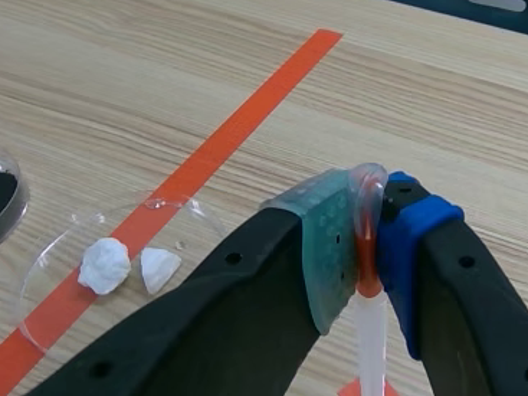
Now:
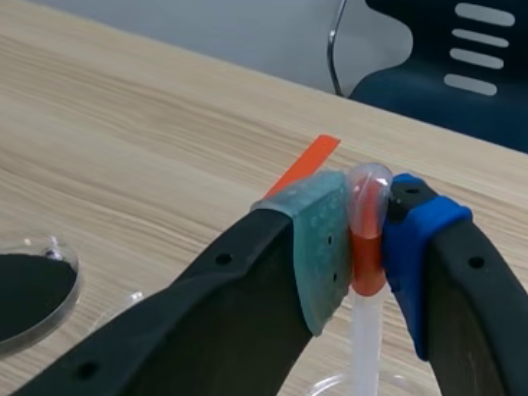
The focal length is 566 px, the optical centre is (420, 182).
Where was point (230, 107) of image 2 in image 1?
[214, 3]
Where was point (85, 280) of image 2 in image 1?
[31, 193]
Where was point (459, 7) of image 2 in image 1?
out of view
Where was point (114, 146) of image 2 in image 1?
[76, 47]
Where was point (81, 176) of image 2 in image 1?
[35, 80]
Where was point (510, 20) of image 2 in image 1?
out of view
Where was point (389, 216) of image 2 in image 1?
on the gripper
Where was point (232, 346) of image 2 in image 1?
on the gripper
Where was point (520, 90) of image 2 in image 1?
out of view
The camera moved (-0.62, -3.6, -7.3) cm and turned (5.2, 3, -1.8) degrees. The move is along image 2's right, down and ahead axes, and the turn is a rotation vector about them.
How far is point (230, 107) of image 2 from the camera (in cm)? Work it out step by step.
In image 1: (214, 3)
Lens distortion: small
With the camera's turn undone = (214, 3) rotated by (-5.2, -3, 1.8) degrees = (190, 48)
Parallax in y = 48 - 107 = -59 px
Pixels from centre = 48 - 182 = -134 px
Depth = (focal length * move down - pixels from centre * move ahead) / parallax = (566 * (-3.6) - (-134) * (-7.3)) / (-59) = (-2037.6 - 978.2) / (-59) = -3015.8 / (-59) = 51.1 cm
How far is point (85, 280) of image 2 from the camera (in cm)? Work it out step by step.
In image 1: (31, 193)
Lens distortion: too large to triangulate
Depth by eye ~ 34.9 cm
